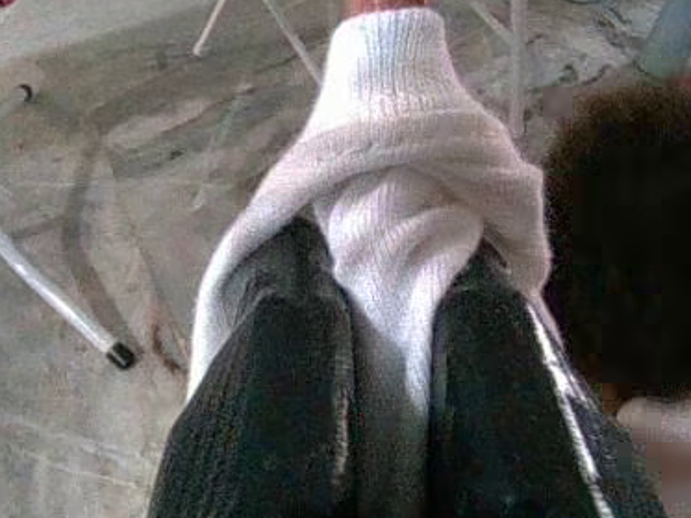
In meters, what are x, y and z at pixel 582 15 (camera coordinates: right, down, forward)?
(0.434, -0.448, 1.391)

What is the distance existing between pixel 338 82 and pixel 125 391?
88.1cm

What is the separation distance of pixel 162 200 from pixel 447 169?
3.447ft

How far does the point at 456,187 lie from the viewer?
84 mm

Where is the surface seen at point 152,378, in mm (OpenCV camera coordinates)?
(-237, 146, 921)

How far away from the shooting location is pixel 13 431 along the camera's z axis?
0.88 m

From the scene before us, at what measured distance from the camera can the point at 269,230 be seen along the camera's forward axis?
0.08 m

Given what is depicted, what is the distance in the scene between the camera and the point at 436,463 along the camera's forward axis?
2.64 inches

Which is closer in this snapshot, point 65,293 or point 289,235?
point 289,235

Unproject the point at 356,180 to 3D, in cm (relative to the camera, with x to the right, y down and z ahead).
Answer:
(0.1, -0.8, 8.1)

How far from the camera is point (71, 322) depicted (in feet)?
3.17

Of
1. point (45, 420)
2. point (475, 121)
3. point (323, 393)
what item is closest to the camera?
point (323, 393)

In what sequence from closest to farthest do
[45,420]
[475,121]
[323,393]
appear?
[323,393]
[475,121]
[45,420]

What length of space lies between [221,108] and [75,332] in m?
0.45

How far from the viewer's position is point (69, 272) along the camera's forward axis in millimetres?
1012

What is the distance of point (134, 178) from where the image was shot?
1.12 metres

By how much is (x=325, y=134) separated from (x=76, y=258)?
39.76 inches

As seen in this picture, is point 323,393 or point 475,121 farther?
point 475,121

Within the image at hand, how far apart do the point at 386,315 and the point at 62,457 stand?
88.0 cm

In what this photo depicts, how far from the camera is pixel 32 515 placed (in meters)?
0.82

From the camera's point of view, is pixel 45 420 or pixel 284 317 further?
pixel 45 420

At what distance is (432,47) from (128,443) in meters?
0.86

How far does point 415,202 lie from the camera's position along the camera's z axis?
0.264ft
